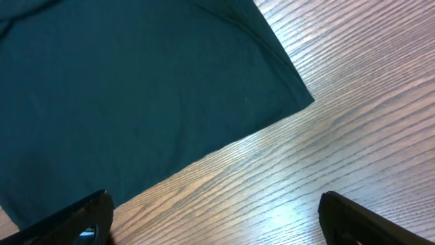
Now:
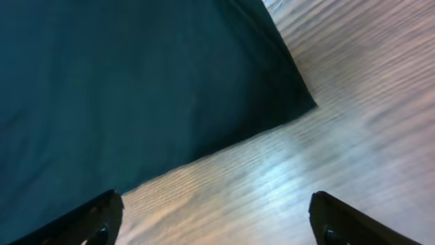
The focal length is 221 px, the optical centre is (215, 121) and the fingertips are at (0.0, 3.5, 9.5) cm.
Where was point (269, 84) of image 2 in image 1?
[284, 87]
